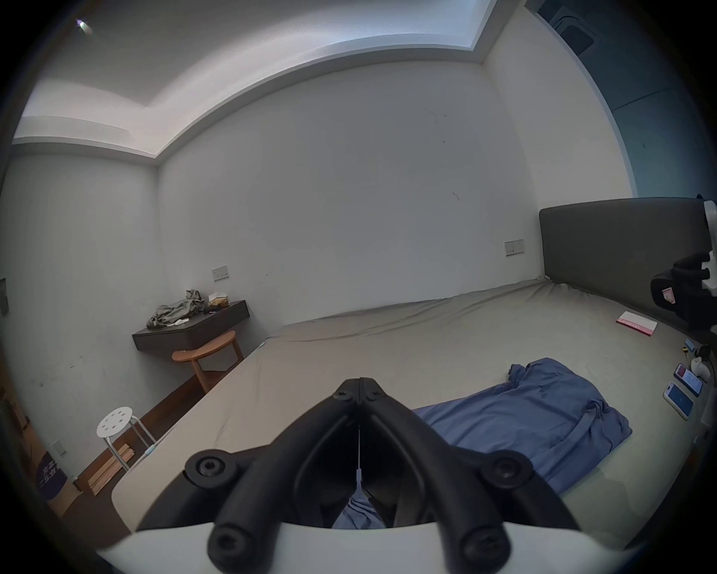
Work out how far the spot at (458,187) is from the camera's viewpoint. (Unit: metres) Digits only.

1.181

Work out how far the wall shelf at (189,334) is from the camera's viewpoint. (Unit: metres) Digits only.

0.934

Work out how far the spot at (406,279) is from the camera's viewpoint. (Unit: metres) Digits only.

1.338

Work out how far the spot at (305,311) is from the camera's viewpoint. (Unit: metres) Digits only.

1.457

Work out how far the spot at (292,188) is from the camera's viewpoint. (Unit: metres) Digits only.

1.285

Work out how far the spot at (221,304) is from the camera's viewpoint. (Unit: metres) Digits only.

1.308

